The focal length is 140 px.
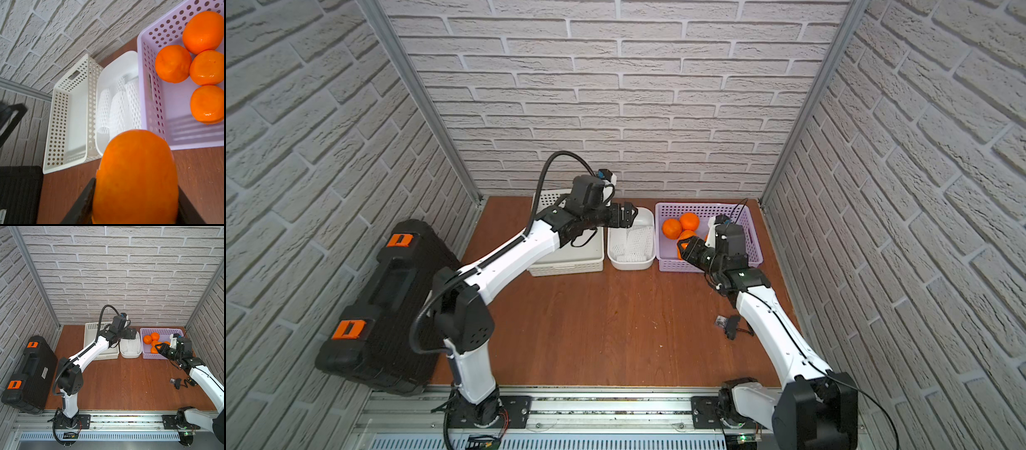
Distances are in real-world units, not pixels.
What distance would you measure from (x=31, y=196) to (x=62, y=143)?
10.16 inches

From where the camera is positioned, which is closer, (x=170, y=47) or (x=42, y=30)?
(x=170, y=47)

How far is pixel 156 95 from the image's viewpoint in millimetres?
294

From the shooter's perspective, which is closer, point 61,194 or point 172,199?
point 172,199

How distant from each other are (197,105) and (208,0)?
191 millimetres

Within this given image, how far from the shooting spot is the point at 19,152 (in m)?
0.752

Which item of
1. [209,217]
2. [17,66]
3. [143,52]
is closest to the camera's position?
[209,217]

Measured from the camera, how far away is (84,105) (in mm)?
564

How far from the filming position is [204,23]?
223mm

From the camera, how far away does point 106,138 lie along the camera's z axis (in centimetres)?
37.4

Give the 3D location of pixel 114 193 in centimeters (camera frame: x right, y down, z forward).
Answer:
(0.2, 3.5, 6.5)

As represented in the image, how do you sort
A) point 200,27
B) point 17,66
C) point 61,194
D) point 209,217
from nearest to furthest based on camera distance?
point 209,217 < point 200,27 < point 61,194 < point 17,66

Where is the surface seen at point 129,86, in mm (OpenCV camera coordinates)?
(41, -54, 303)

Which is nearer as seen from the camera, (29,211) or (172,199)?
(172,199)

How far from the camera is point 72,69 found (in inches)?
21.57

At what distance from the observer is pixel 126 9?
400mm

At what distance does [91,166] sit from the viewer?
452 mm

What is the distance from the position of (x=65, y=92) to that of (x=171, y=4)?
52.3 centimetres

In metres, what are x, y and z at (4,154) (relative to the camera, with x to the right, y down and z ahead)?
(-0.484, 0.183, 0.716)

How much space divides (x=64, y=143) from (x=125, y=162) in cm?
54.7

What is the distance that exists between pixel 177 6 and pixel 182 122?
21.8 centimetres

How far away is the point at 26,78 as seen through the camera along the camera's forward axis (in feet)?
2.476

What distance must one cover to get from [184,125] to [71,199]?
437 mm
